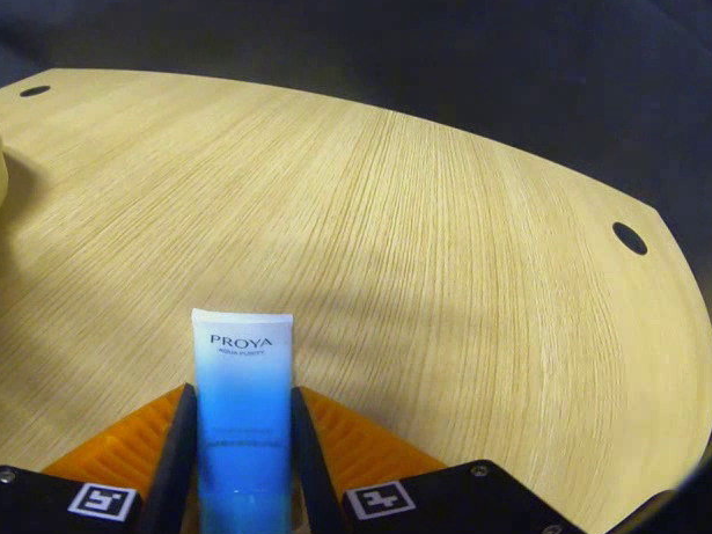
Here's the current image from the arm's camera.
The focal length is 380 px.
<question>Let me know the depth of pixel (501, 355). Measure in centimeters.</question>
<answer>About 20.9 centimeters</answer>
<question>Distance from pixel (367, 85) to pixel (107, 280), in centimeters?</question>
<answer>About 37.9 centimeters</answer>
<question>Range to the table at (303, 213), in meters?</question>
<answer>About 0.259 meters</answer>
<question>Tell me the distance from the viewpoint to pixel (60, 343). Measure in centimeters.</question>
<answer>About 14.6 centimeters</answer>
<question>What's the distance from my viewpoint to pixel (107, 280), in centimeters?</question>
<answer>About 18.0 centimeters</answer>
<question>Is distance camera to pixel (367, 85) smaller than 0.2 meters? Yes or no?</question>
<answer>No</answer>
